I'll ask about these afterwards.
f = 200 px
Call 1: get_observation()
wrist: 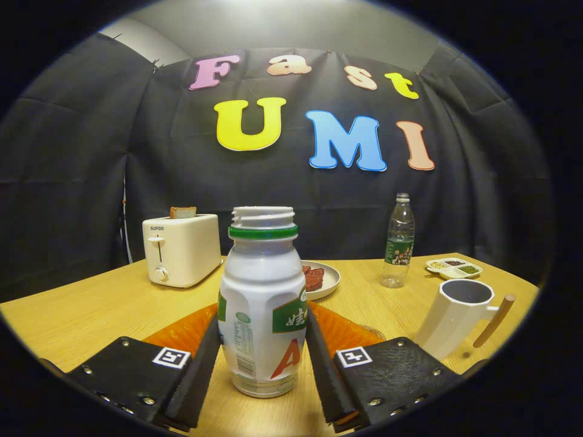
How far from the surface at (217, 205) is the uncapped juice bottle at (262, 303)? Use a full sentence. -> The straight-line distance between the uncapped juice bottle at (262, 303) and the surface at (217, 205) is 71.9 centimetres.
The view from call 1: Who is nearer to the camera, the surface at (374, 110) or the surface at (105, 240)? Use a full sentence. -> Of the surface at (374, 110) and the surface at (105, 240), the shallower in depth is the surface at (105, 240).
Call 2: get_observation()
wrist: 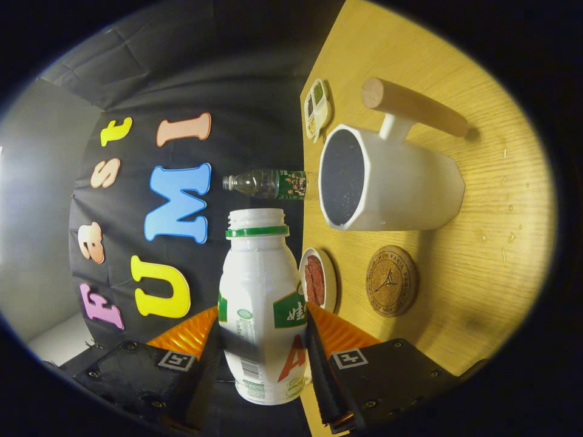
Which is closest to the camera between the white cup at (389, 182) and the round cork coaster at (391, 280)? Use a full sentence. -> Out of the white cup at (389, 182) and the round cork coaster at (391, 280), closest to the camera is the white cup.
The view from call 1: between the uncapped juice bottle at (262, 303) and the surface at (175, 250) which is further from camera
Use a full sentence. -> From the camera's viewpoint, the farther of the uncapped juice bottle at (262, 303) and the surface at (175, 250) is the surface at (175, 250).
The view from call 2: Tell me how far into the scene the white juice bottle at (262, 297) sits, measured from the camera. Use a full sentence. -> The range from the camera to the white juice bottle at (262, 297) is 9.4 centimetres.
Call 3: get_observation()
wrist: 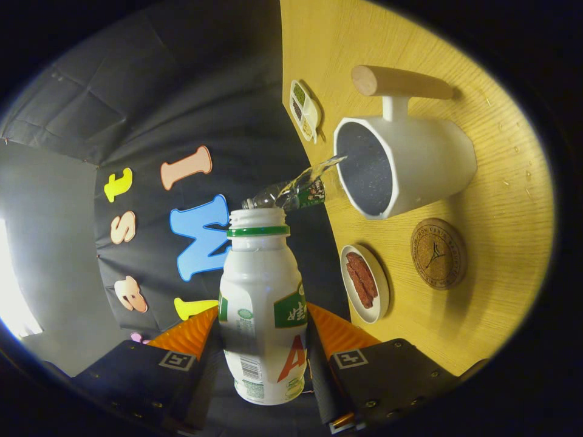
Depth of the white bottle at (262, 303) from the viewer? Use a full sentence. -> The distance between the lens and the white bottle at (262, 303) is 9.2 centimetres.
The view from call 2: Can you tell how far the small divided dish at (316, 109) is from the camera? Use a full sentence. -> The camera sees the small divided dish at (316, 109) at a depth of 40.3 centimetres.
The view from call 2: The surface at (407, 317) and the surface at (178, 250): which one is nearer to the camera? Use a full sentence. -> Comparing the surface at (407, 317) and the surface at (178, 250), the smaller distance from the camera belongs to the surface at (407, 317).
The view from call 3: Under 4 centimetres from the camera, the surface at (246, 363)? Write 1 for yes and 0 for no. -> 0
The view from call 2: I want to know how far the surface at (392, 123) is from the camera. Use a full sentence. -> Along the camera's viewing axis, the surface at (392, 123) is 7.2 centimetres out.
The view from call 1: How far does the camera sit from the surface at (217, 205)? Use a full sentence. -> The z-distance from the camera to the surface at (217, 205) is 74.4 centimetres.
